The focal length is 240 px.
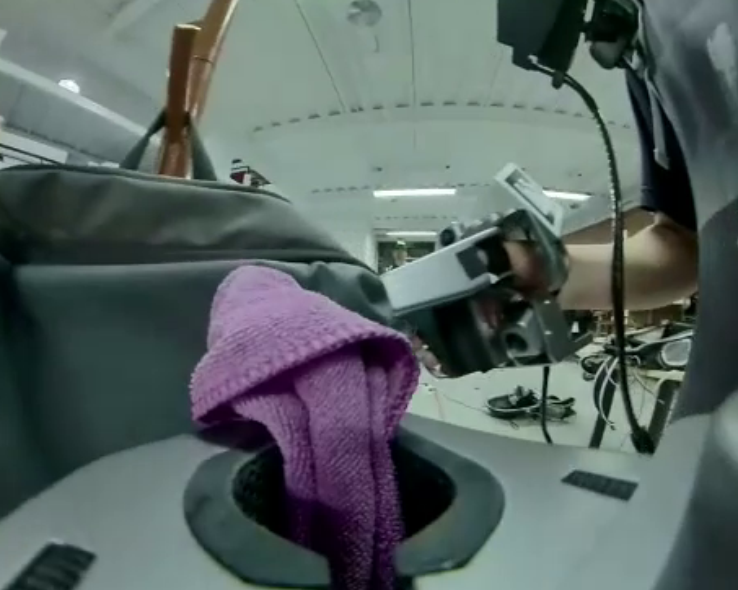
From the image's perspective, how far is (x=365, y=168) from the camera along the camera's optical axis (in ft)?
11.443

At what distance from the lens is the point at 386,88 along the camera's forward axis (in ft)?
6.203

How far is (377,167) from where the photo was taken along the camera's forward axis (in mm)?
3446

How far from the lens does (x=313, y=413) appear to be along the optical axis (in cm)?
6.3

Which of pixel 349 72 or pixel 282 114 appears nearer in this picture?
pixel 349 72

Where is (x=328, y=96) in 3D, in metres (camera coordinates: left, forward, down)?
(0.343, 1.972, -1.933)

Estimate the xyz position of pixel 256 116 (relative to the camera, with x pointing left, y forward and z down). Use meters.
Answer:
(1.178, 2.141, -1.971)

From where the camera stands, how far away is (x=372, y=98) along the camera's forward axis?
79.74 inches

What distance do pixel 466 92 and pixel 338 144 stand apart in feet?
5.355

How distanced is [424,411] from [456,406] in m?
0.343

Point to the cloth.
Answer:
[311, 385]

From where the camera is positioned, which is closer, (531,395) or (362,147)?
(531,395)

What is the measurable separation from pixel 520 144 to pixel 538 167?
2.429 ft

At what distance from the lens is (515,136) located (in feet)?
8.051

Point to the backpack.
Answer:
(57, 347)

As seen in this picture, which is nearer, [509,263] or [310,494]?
[310,494]

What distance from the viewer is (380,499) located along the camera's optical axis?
67mm

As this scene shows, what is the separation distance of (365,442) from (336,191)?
185.33 inches

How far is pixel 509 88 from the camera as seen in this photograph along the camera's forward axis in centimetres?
174.3
